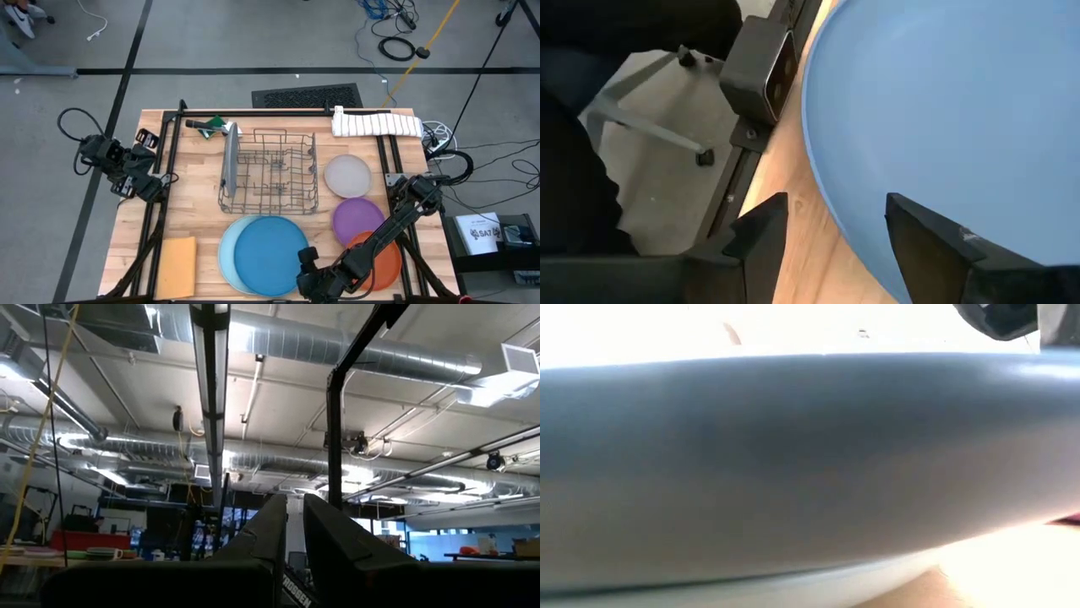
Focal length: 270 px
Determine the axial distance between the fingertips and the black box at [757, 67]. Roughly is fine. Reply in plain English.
Looks like 5 cm.
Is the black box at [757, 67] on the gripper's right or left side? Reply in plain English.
It's left for the black box at [757, 67].
